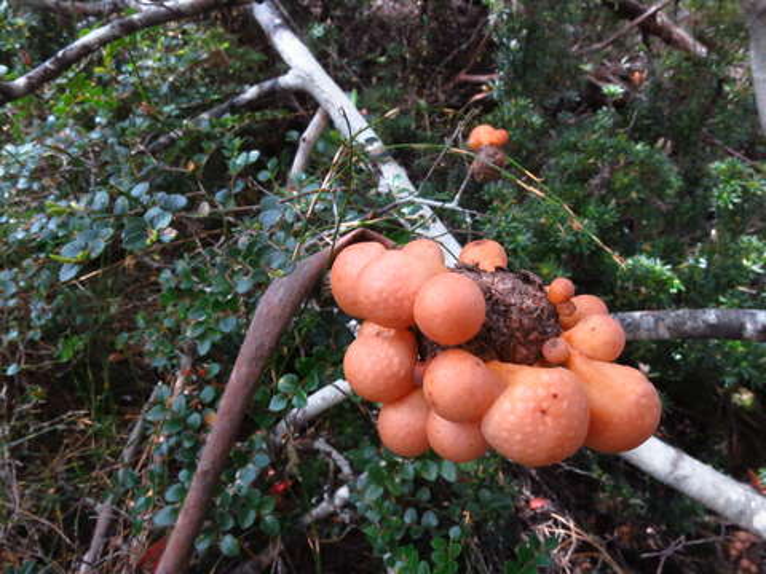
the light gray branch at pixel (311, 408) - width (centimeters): 1
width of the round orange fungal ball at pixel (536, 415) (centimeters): 4
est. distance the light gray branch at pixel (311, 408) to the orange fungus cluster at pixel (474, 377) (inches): 6
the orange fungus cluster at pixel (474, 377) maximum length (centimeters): 11
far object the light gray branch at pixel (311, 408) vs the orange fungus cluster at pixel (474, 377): light gray branch
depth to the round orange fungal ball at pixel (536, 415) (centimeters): 19
